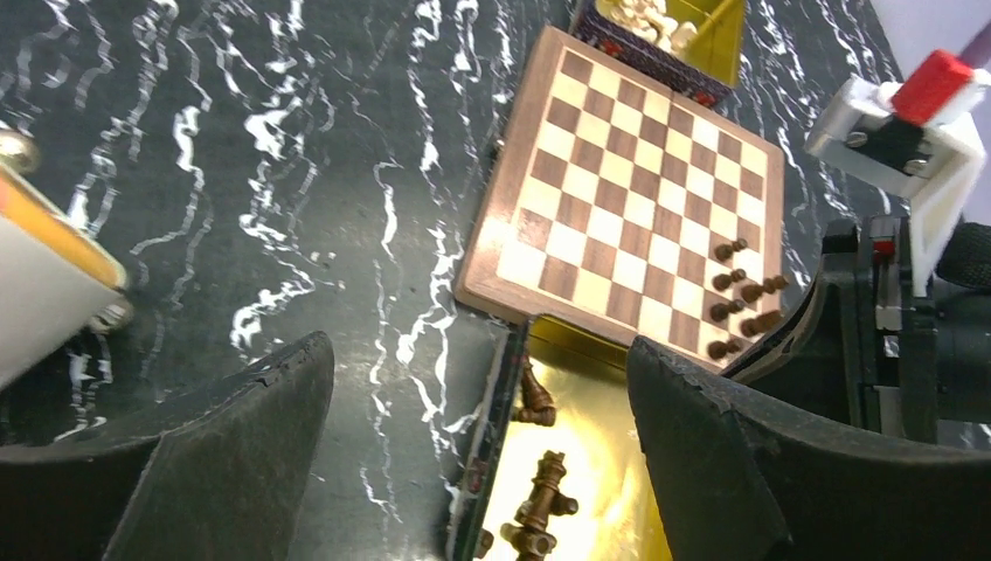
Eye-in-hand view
### Sideways distance, fingertips to the board located at 635,181? Tell me briefly.
My estimate is 13.4 cm right.

